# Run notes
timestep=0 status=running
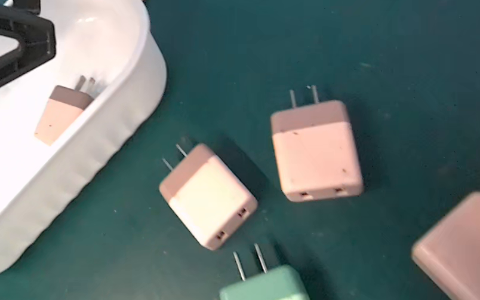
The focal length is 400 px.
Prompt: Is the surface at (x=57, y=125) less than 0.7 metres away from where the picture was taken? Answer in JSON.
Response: {"answer": true}

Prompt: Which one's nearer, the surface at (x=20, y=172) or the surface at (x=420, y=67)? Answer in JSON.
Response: {"answer": "surface at (x=420, y=67)"}

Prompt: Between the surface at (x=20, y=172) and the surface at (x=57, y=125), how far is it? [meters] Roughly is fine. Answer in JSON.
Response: {"answer_m": 0.06}

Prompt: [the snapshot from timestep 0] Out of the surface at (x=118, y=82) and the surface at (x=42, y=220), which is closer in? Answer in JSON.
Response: {"answer": "surface at (x=118, y=82)"}

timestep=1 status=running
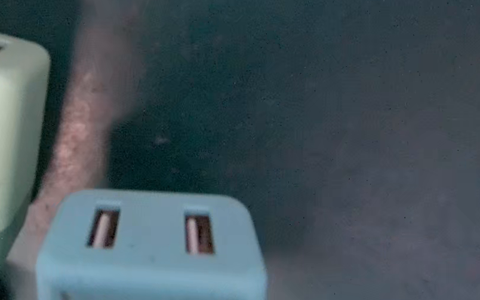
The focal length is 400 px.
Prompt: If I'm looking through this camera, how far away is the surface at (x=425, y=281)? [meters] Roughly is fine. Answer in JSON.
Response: {"answer_m": 0.13}

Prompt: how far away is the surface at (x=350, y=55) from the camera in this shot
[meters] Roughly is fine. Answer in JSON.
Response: {"answer_m": 0.10}

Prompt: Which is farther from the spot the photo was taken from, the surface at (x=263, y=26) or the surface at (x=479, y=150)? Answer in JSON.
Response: {"answer": "surface at (x=479, y=150)"}

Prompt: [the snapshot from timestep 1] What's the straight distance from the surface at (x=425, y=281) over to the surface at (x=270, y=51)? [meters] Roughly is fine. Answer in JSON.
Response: {"answer_m": 0.07}

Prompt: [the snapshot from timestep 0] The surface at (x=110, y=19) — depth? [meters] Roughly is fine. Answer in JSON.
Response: {"answer_m": 0.34}

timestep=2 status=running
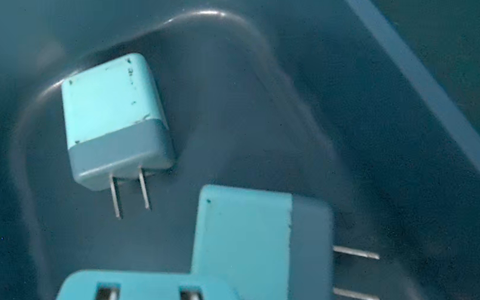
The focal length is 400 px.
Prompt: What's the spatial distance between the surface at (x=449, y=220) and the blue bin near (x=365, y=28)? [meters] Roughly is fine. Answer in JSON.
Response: {"answer_m": 0.06}

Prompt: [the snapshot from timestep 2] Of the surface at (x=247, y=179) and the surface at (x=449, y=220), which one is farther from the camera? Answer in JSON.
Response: {"answer": "surface at (x=247, y=179)"}

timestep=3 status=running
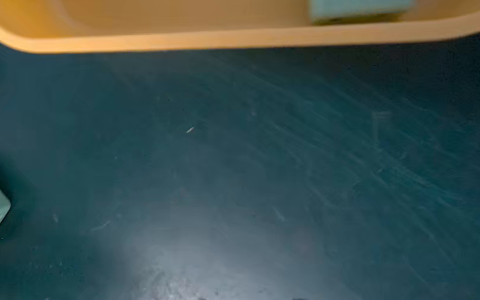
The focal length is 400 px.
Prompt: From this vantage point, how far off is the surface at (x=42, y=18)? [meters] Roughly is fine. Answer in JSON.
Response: {"answer_m": 0.20}

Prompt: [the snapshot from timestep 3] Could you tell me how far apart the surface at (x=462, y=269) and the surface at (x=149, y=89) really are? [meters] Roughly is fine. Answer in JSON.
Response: {"answer_m": 0.17}

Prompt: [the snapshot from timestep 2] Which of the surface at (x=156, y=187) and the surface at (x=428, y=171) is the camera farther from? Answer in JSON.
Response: {"answer": "surface at (x=156, y=187)"}

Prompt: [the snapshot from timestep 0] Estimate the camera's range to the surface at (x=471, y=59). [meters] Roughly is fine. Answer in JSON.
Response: {"answer_m": 0.27}

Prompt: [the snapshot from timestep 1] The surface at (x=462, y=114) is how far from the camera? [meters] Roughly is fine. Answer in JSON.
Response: {"answer_m": 0.11}

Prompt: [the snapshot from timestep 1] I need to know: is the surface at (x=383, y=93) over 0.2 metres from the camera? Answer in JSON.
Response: {"answer": false}

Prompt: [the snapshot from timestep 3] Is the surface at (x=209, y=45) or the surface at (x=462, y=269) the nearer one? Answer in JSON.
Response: {"answer": "surface at (x=209, y=45)"}

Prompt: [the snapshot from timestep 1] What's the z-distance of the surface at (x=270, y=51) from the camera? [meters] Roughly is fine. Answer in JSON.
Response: {"answer_m": 0.10}

